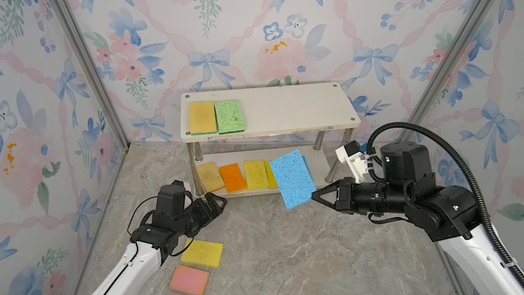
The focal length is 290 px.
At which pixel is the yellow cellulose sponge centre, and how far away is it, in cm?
(256, 177), 101.9 cm
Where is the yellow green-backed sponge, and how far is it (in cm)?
(203, 117), 79.2 cm
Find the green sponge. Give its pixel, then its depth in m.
(229, 114), 0.795 m
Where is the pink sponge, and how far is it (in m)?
(193, 283), 0.854 m
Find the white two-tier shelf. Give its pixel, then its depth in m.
(220, 115), 0.787 m
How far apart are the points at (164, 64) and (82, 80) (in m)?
0.280
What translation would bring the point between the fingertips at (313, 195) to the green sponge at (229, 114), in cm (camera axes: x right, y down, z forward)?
-19.5, -21.3, 15.8
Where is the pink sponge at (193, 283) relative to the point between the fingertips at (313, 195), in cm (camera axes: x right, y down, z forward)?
-30.6, 27.5, 21.7
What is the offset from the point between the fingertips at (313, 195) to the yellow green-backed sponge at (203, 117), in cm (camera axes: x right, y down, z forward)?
-26.6, -20.4, 15.4
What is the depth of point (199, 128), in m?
0.765
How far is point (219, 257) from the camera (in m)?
0.910
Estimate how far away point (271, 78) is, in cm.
104.1
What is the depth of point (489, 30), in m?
0.825
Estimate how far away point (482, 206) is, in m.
0.411
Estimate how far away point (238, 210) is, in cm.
102.5
